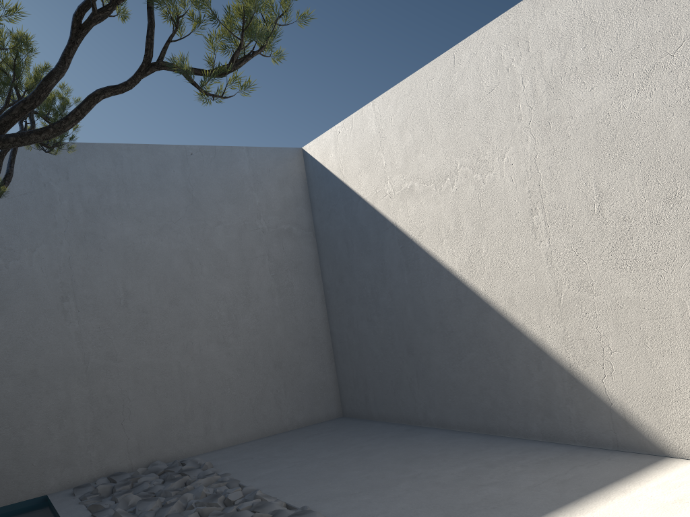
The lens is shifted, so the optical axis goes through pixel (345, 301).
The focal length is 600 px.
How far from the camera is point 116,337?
4926 millimetres

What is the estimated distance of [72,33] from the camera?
1.48 metres

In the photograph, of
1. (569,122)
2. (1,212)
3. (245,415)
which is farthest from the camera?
(245,415)

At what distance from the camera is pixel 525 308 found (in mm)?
3898

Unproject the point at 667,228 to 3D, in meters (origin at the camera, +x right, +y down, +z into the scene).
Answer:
(1.66, -0.38, 3.07)

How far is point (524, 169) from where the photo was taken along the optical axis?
3.78m

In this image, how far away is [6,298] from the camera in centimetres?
453

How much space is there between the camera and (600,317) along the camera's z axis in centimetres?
346

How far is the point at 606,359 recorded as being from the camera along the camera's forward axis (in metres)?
3.45

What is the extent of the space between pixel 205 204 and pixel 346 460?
2.68 m

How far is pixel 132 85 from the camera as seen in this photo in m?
1.45

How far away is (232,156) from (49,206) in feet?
5.52

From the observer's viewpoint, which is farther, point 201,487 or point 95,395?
point 95,395

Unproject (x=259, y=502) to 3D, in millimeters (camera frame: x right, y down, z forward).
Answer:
(-487, 1141, 3382)

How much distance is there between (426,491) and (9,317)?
3.38 metres

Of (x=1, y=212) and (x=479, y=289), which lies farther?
(x=1, y=212)

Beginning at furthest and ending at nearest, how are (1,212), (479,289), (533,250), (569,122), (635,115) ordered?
(1,212), (479,289), (533,250), (569,122), (635,115)

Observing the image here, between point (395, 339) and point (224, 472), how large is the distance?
177 cm

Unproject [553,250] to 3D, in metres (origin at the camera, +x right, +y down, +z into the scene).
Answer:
(1.28, -0.31, 3.67)

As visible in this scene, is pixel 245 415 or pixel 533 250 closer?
pixel 533 250

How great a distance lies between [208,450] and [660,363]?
368cm

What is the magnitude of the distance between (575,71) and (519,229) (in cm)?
99

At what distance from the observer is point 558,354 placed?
3725 millimetres
